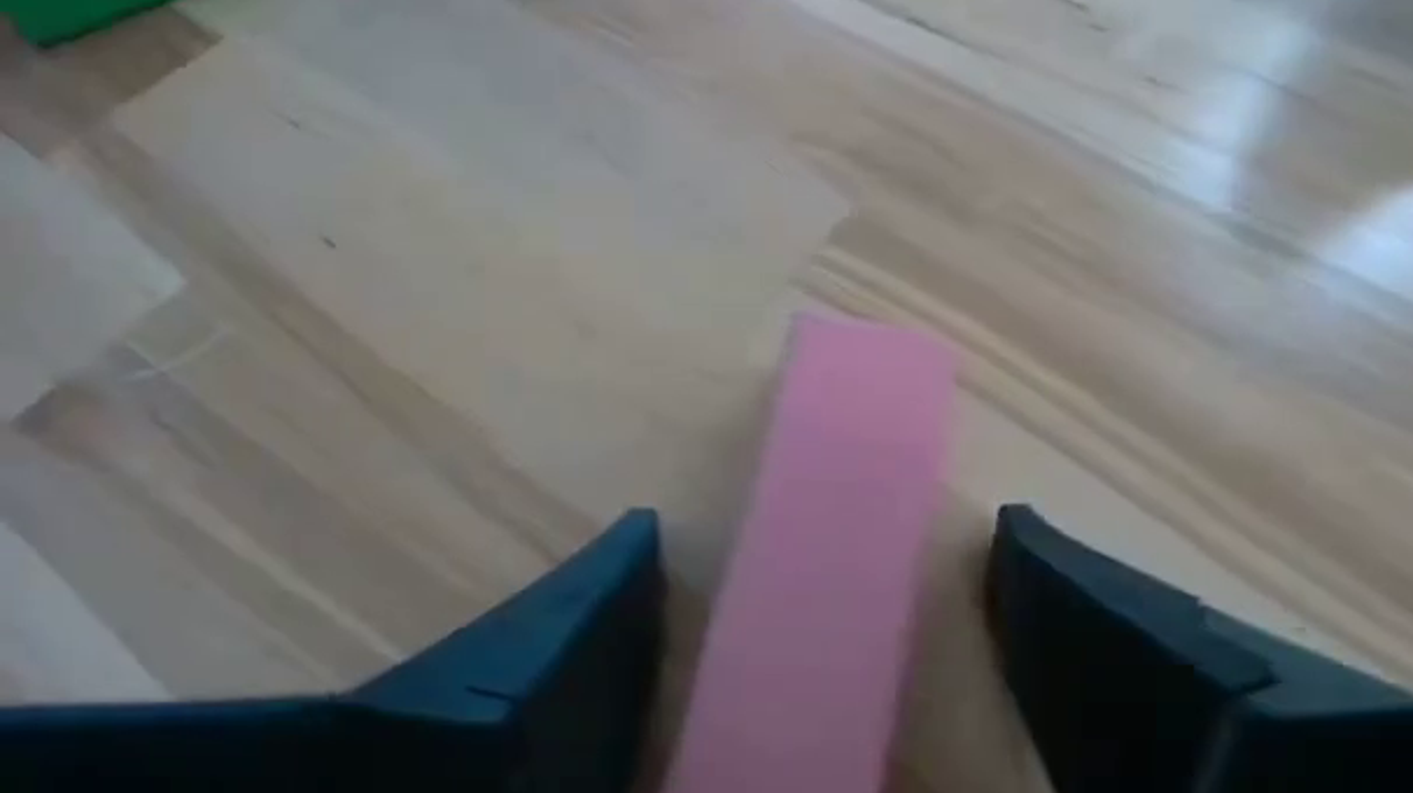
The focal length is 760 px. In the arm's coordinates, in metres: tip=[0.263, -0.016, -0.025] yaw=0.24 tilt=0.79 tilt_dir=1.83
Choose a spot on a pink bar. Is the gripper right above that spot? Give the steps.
Pink bar: pixel (831, 553)
Spot straight below the gripper: (834, 544)
Gap right in the image ≈ -0.002 m
Gap up in the image ≈ -0.005 m
Image right, in the arm's axes = (cos(yaw), sin(yaw)) = (cos(0.24), sin(0.24)) = (0.971, 0.238)
Image up, in the arm's axes = (-sin(yaw), cos(yaw)) = (-0.238, 0.971)
Move = gap right × image right + gap up × image up = -0.002 × (0.971, 0.238) + (-0.005) × (-0.238, 0.971) = (-0.001, -0.005) m
Goal = tip + move = (0.263, -0.016) + (-0.001, -0.005) = (0.262, -0.021) m
Distance to move = √((-0.001)² + (-0.005)²) = 0.005 m
Lined up (within 0.02 m)? 0.005 < 0.02, so yes
